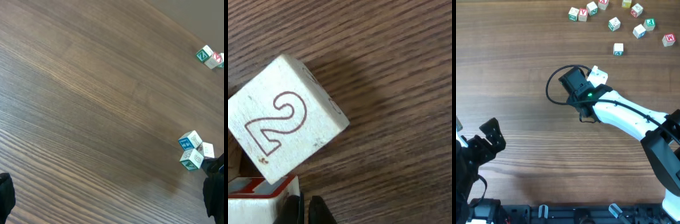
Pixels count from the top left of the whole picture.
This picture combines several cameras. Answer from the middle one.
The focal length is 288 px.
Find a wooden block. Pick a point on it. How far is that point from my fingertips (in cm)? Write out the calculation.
Where the fingertips would meet: at (305, 209), depth: about 9.5 cm
Wooden block: at (257, 136), depth: about 9.0 cm
Ahead = object depth - fingertip depth = 9.0 - 9.5 = -0.5 cm
Right of the fingertips: about -1.5 cm
Down from the fingertips: about -2.4 cm
Total distance = sqrt(ahead^2 + right^2 + down^2) = sqrt((-0.5)^2 + (-1.5)^2 + (-2.4)^2) = 2.9 cm
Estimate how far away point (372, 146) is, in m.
0.11
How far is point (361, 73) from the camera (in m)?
0.11
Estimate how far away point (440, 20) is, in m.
0.11
